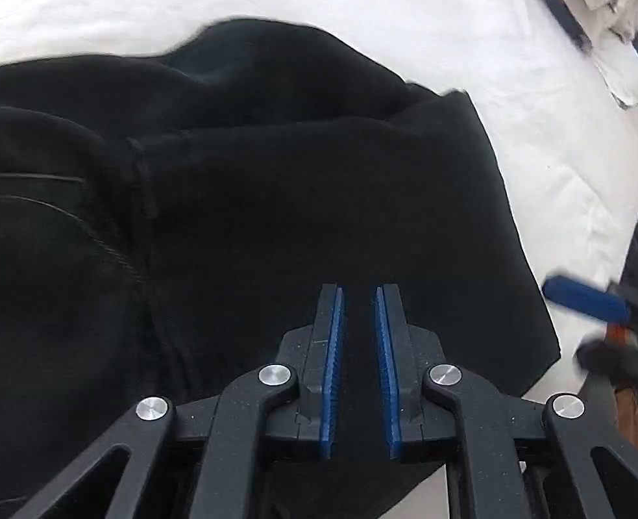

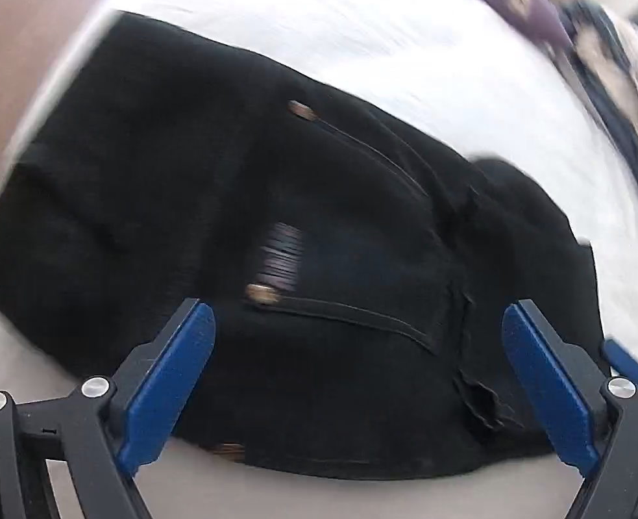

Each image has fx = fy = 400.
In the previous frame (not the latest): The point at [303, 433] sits 0.076 meters from the camera.
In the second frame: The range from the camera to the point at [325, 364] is 0.199 meters.
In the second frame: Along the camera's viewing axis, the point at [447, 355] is 0.252 meters out.
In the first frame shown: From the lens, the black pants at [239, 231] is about 0.184 meters away.
